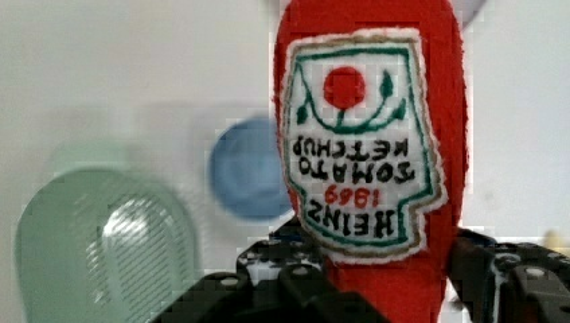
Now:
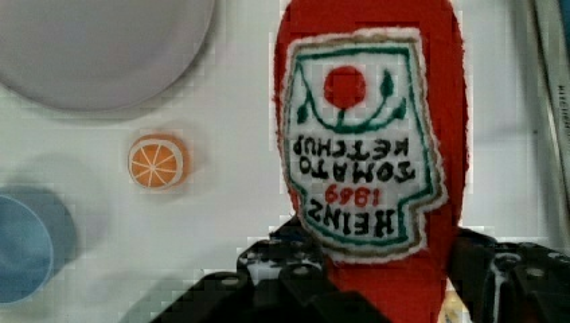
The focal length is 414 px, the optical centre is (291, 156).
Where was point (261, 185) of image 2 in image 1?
[31, 171]
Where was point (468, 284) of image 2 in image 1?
on the gripper
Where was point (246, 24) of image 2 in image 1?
[48, 35]
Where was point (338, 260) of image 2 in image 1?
moved
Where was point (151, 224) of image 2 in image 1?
out of view
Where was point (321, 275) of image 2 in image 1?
on the gripper
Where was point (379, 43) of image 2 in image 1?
moved
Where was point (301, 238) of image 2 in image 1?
on the gripper
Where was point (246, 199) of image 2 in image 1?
[16, 181]
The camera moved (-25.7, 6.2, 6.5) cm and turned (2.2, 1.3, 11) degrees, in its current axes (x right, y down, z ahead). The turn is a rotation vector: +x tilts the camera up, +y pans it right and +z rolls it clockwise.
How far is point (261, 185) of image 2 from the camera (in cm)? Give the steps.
Same point in image 1: (31, 171)
Lens distortion: small
With the camera's turn undone = (31, 171) rotated by (-2.2, -1.3, -11) degrees = (26, 238)
Parallax in x = 26 - 261 = -235 px
Pixels from centre = 26 - 291 = -265 px
Depth = (focal length * move right - pixels from centre * move ahead) / parallax = (414 * (-25.7) - (-265) * 6.5) / (-235) = (-10639.8 - (-1722.5)) / (-235) = -8917.3 / (-235) = 37.9 cm
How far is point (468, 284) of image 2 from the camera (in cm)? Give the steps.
Same point in image 1: it moves with the camera, so can't triangulate
Estimated depth ≈ 13.7 cm
